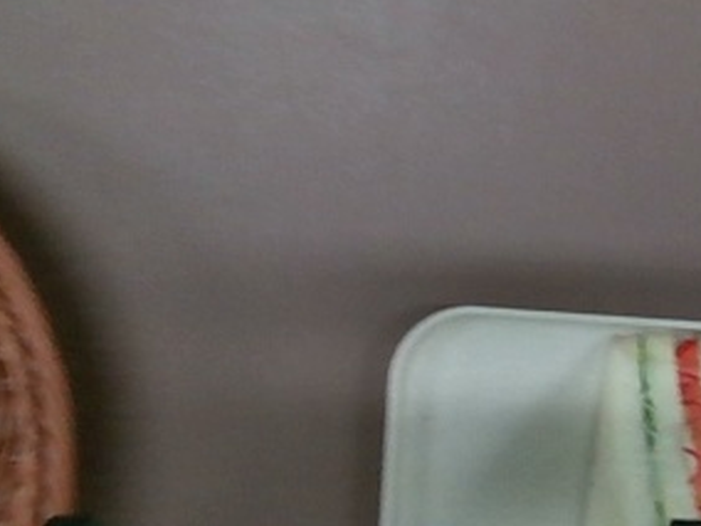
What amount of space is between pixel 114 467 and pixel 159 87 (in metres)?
0.165

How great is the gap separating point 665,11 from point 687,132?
51 mm

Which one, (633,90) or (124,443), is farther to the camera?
(124,443)

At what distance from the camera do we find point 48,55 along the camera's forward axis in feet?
1.352

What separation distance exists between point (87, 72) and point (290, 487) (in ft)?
0.644

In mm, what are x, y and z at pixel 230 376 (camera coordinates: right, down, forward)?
(-50, 48, 422)

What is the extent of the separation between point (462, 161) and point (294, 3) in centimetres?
9.6

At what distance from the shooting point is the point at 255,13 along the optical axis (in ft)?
1.314

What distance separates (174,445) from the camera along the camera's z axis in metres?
0.429

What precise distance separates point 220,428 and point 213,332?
0.139ft

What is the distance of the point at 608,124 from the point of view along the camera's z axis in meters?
0.390

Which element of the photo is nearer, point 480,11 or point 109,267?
point 480,11

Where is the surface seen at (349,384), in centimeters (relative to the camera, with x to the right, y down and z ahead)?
(0.1, 5.2, 41.7)

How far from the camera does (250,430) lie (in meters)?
0.424

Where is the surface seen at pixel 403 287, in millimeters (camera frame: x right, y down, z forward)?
(23, 10, 409)

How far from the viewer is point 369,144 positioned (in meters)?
0.403

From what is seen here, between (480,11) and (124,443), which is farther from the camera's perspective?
(124,443)

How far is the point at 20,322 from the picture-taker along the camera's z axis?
36.5 centimetres

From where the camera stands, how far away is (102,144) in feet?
1.359

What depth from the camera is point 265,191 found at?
0.410 m

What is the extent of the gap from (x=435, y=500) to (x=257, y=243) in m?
0.134
